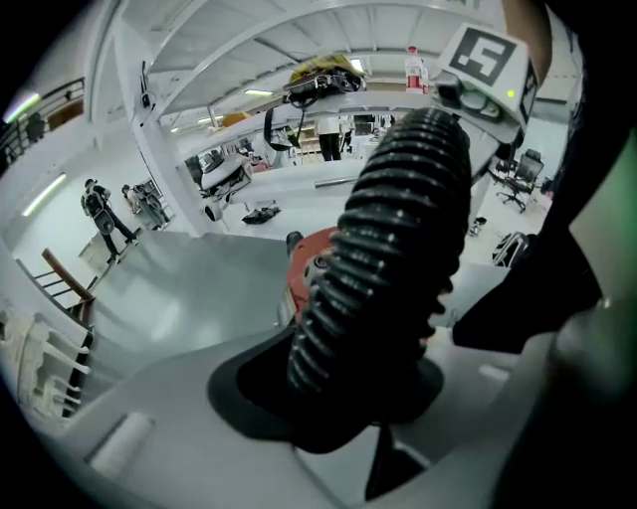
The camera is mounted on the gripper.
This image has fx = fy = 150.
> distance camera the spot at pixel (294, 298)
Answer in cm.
The spot at pixel (294, 298) is at a depth of 23.2 centimetres.
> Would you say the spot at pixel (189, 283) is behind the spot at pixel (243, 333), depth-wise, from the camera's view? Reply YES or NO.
YES.
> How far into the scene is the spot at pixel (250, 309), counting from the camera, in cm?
The spot at pixel (250, 309) has a depth from the camera of 66.9 centimetres.
